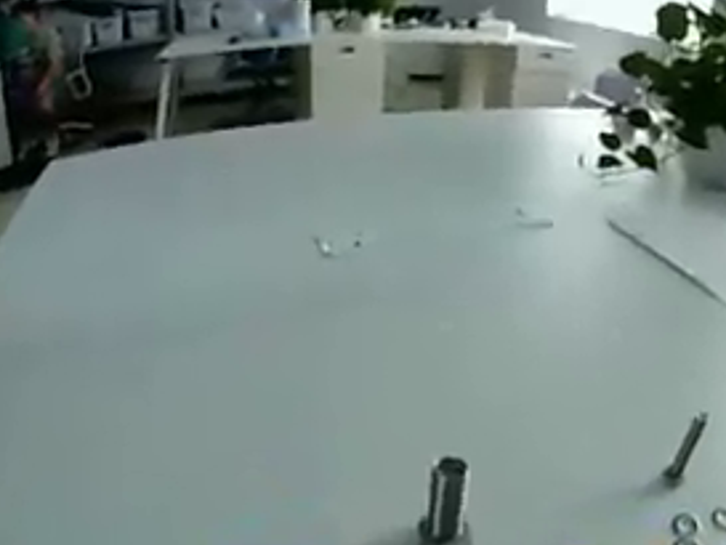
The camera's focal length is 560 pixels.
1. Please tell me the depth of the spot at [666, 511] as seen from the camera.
30.6cm
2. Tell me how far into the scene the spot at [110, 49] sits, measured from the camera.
431.1cm
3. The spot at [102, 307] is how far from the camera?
54.2cm
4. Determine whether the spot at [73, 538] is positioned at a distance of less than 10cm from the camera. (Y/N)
N
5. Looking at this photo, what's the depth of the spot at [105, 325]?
51.2cm
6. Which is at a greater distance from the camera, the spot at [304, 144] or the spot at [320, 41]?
the spot at [320, 41]
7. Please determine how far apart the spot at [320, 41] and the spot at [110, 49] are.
264.4cm
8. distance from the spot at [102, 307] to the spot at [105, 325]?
3.8cm
